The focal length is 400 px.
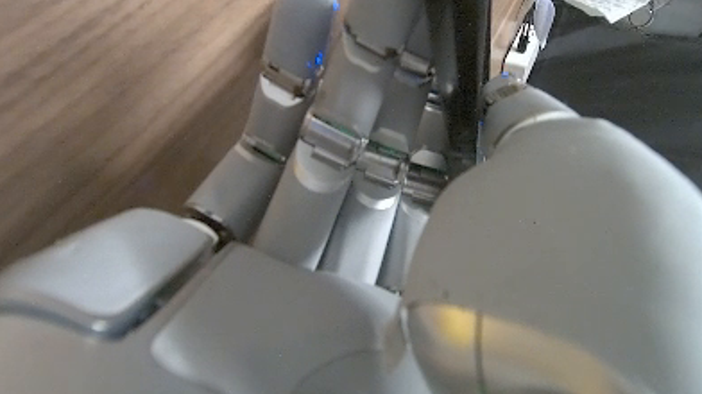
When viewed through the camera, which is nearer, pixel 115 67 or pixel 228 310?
pixel 228 310

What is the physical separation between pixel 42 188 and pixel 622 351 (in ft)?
0.52

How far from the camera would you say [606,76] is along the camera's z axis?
2.461 feet

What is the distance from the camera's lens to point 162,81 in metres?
0.15

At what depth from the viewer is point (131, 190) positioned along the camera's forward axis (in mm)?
159

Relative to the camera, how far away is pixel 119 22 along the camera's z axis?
0.446 ft

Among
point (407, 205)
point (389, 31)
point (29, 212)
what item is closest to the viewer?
point (389, 31)

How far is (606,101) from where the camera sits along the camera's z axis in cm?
72.2

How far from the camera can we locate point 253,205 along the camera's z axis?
10.1cm

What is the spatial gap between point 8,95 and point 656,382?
0.16 metres

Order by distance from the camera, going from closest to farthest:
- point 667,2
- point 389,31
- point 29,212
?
point 389,31 < point 29,212 < point 667,2

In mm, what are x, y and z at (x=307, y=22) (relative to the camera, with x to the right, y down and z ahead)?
(-10, -38, 93)

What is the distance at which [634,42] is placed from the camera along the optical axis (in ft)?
2.53

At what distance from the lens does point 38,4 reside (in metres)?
0.12

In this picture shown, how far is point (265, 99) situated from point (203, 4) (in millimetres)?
82

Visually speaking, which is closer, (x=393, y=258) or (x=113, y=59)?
(x=393, y=258)

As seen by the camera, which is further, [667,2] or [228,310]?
[667,2]

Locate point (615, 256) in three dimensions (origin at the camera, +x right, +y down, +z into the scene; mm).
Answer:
(37, 8, 54)

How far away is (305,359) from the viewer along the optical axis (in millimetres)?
64

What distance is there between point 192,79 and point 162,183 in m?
0.04

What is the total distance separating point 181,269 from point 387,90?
0.06m

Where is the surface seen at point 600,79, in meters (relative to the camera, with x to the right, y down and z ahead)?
(0.498, -0.216, 0.751)
